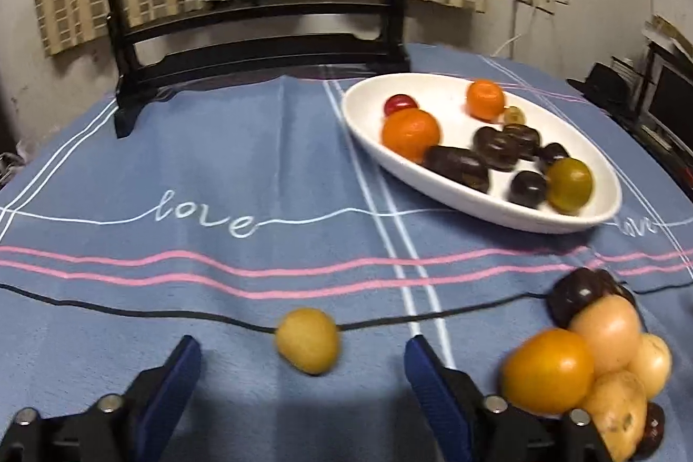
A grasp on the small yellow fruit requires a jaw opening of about 1.1 inches.
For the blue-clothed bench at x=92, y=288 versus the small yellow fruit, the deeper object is the blue-clothed bench.
